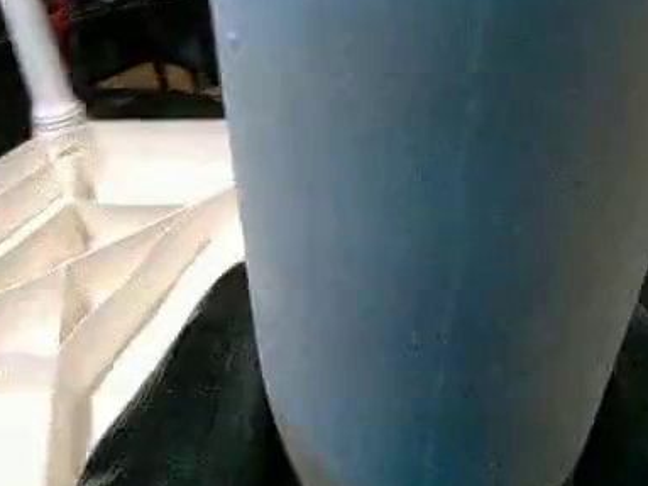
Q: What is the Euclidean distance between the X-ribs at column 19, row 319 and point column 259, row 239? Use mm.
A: 340
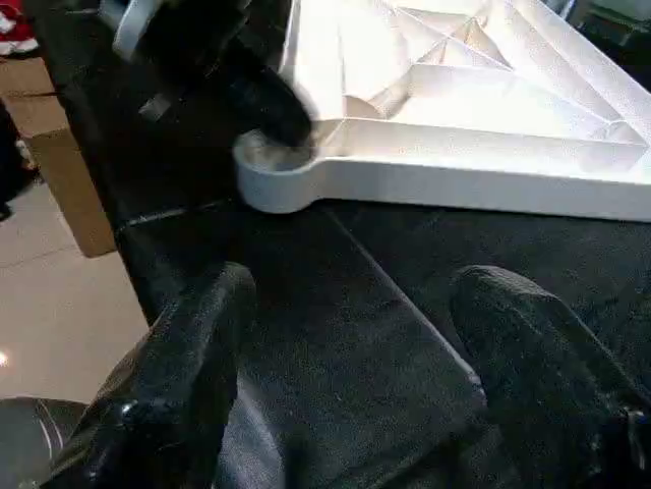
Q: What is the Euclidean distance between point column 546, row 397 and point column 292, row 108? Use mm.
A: 214
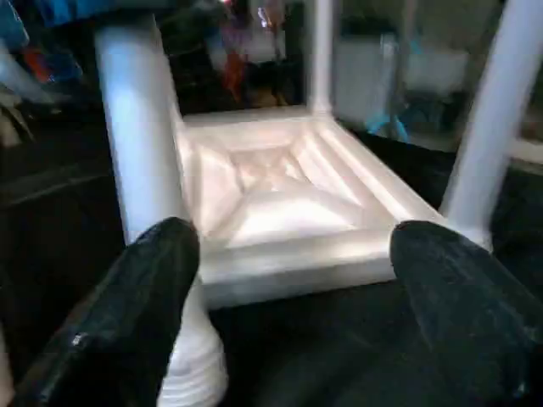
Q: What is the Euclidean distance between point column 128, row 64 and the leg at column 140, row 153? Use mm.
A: 45
